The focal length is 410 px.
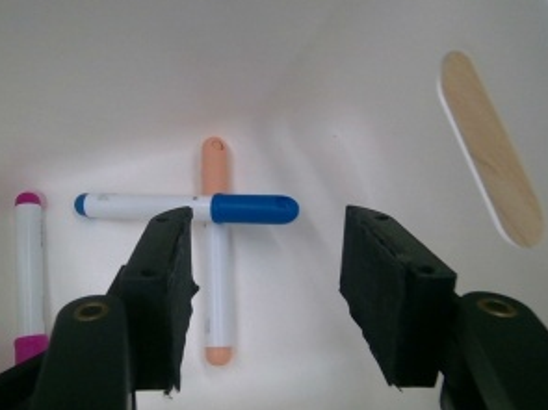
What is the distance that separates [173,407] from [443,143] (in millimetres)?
192

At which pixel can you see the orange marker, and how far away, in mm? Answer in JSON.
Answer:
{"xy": [216, 256], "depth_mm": 238}

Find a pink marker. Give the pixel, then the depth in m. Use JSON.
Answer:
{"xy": [30, 277], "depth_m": 0.215}

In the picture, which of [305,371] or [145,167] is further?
[145,167]

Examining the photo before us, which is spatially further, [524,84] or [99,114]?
[99,114]

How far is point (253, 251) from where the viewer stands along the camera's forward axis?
246 millimetres

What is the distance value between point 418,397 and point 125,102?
0.225 metres

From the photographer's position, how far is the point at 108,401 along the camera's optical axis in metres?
0.049

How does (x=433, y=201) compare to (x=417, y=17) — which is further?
(x=433, y=201)

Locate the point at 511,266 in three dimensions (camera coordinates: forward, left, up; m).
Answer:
(0.163, -0.090, -0.024)

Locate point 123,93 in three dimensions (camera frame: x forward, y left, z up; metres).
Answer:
(0.209, 0.081, 0.060)

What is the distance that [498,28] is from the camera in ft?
0.482

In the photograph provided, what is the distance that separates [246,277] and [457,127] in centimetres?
13.6

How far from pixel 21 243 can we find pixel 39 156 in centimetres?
5.3

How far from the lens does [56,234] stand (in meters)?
0.235

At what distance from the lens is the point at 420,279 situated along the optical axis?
0.236ft

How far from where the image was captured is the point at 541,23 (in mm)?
131

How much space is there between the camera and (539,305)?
15.2cm

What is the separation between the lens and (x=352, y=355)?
23.2 centimetres
